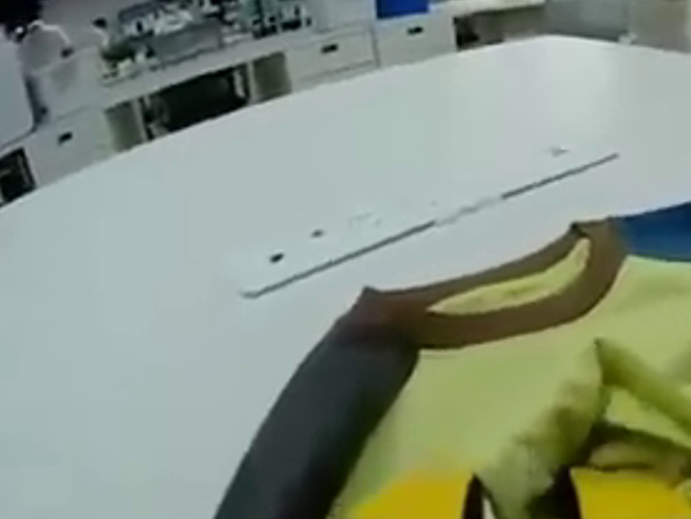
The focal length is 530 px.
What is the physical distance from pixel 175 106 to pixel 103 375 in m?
2.976

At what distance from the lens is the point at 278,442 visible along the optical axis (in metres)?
0.185

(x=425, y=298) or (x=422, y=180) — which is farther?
(x=422, y=180)

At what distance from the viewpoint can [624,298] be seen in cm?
21.1

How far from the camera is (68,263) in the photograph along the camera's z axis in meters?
0.448

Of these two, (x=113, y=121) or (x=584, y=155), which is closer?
(x=584, y=155)

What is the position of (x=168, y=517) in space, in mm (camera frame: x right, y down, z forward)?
(-77, 98, 183)

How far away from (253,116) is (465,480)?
2.472ft

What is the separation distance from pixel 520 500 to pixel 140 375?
0.225 metres

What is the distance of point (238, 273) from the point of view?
0.340 m

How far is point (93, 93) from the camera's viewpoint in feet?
6.558

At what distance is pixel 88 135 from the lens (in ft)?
6.310

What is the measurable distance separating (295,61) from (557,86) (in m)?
1.739

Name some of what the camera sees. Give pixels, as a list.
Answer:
- white counter (43, 390)

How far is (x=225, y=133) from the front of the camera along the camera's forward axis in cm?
72.5

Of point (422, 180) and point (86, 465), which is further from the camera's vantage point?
point (422, 180)

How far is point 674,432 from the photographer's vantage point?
0.333 ft

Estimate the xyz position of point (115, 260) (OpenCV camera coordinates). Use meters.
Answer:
(-0.199, 0.002, 0.419)
